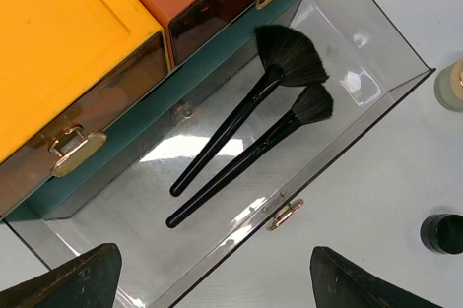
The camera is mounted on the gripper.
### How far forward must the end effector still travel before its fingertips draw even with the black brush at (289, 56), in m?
0.244

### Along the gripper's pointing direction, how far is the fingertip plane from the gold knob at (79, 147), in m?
0.088

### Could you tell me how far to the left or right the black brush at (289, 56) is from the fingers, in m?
0.058 to the right

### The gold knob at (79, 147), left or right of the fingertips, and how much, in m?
0.083 to the left

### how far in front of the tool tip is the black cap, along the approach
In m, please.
0.165

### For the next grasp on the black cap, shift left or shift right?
right

